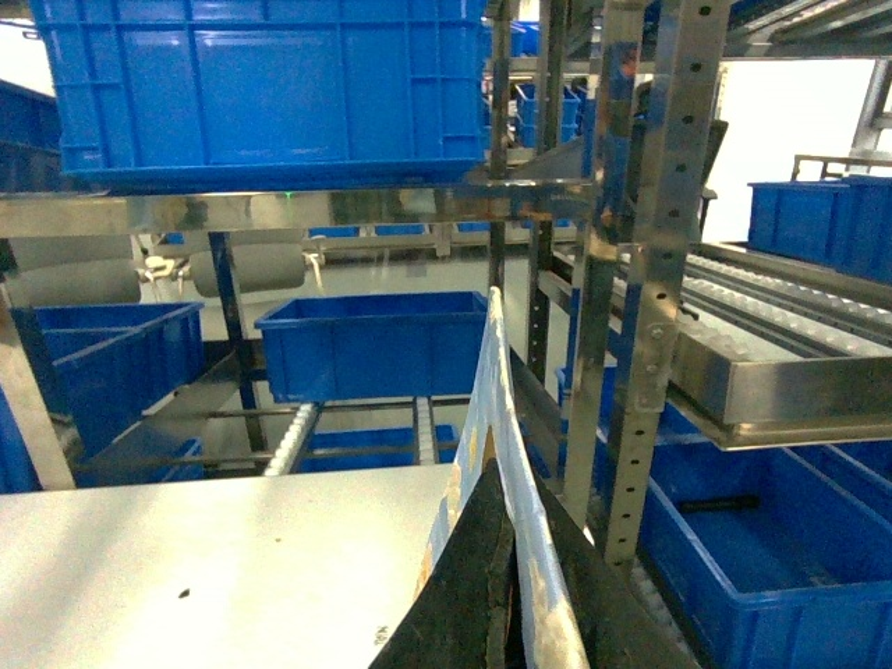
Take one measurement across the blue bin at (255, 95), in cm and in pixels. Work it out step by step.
Real size ≈ 38.6 cm
Endpoints: (59, 95), (478, 95)
Apparent size = 478 - 59 = 419 px
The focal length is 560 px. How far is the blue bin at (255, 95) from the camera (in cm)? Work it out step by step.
Depth = focal length * real size / apparent size = 560 * 38.6 / 419 = 51.6 cm
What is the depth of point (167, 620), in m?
0.51
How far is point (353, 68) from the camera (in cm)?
52.3
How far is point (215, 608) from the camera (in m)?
0.52
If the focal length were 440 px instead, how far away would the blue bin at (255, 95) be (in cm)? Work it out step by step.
Depth = focal length * real size / apparent size = 440 * 38.6 / 419 = 40.5 cm
